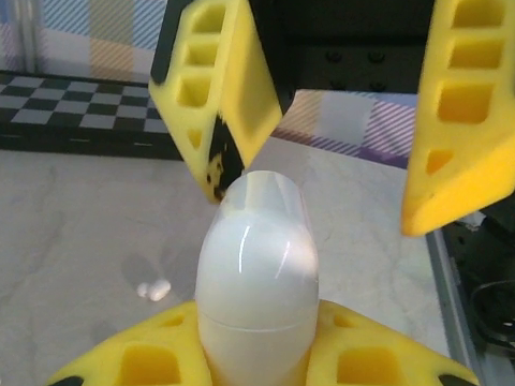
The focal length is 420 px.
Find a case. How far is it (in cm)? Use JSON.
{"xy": [256, 288], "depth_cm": 6.3}
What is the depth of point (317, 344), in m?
0.069
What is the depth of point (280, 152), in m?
0.648
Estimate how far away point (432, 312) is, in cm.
39.9
